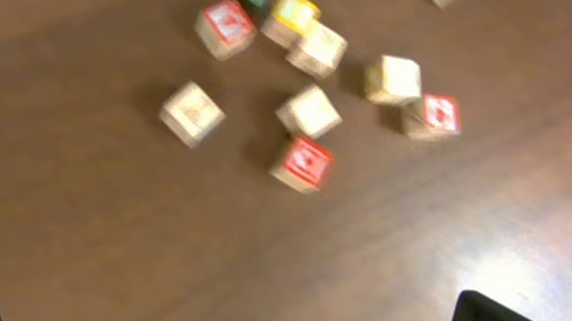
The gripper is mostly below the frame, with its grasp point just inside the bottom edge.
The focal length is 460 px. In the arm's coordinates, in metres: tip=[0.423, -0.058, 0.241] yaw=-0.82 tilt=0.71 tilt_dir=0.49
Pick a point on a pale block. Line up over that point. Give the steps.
Pale block: pixel (393, 74)
Where the gripper would land: (153, 277)
Gap right in the picture ≈ 0.186 m
Gap up in the picture ≈ 0.164 m
Picture right, in the arm's axes = (cos(yaw), sin(yaw)) = (cos(-0.82), sin(-0.82)) = (0.682, -0.731)
Picture up, in the arm's axes = (-sin(yaw), cos(yaw)) = (0.731, 0.682)
Move = gap right × picture right + gap up × picture up = 0.186 × (0.682, -0.731) + 0.164 × (0.731, 0.682) = (0.247, -0.024) m
New position = tip + move = (0.423, -0.058) + (0.247, -0.024) = (0.670, -0.082) m
Length of the move = √(0.247² + (-0.024)²) = 0.248 m
Lined up already (within 0.02 m)? 0.248 ≥ 0.02, so no
